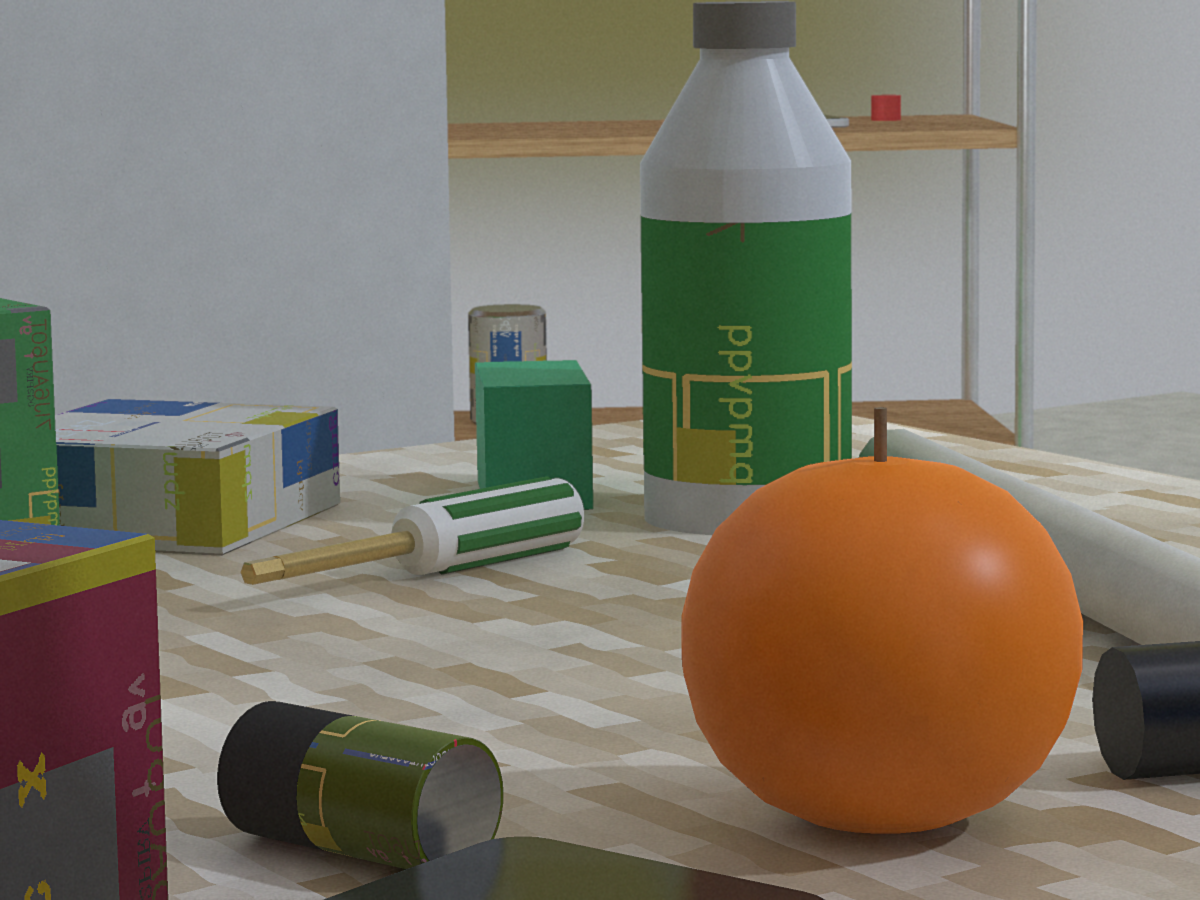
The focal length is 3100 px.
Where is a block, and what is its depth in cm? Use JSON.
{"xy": [534, 424], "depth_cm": 94.0}
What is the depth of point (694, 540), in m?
0.894
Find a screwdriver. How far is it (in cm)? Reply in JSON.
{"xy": [451, 533], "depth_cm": 84.2}
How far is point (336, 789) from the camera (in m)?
0.571
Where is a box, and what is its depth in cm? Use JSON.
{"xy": [196, 470], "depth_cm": 87.8}
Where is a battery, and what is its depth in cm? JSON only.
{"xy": [357, 784], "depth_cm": 56.8}
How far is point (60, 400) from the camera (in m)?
1.285
